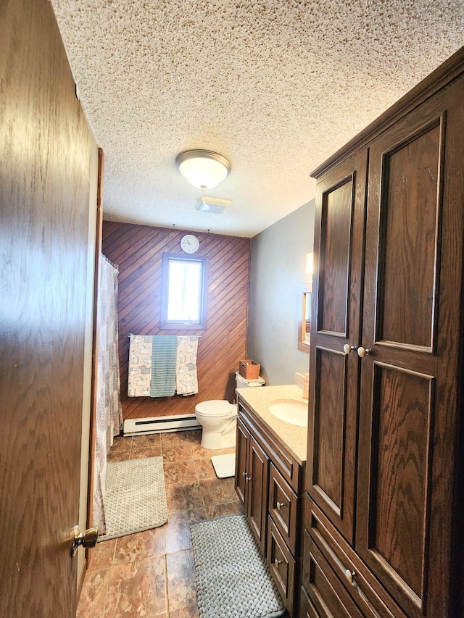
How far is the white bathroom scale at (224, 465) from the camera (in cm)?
249.8
